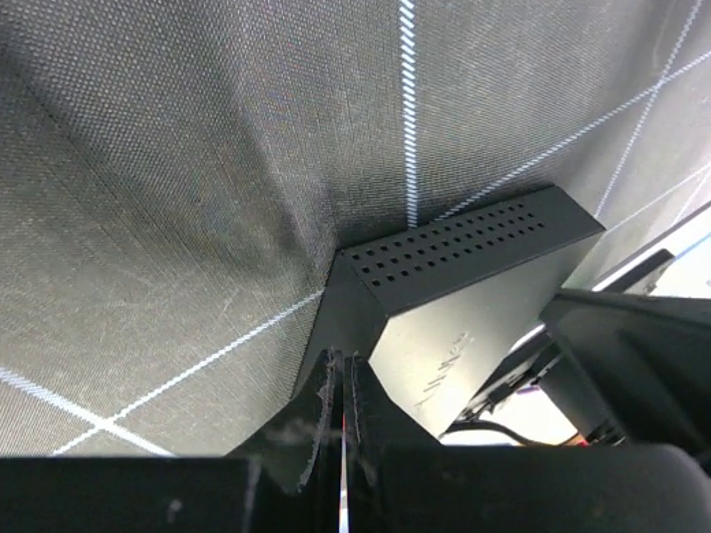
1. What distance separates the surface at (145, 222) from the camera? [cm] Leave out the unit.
10.2
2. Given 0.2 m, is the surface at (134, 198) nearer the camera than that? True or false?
true
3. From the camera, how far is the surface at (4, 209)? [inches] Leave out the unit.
3.3
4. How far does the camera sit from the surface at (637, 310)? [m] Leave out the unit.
0.194
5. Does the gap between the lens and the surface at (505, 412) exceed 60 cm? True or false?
false
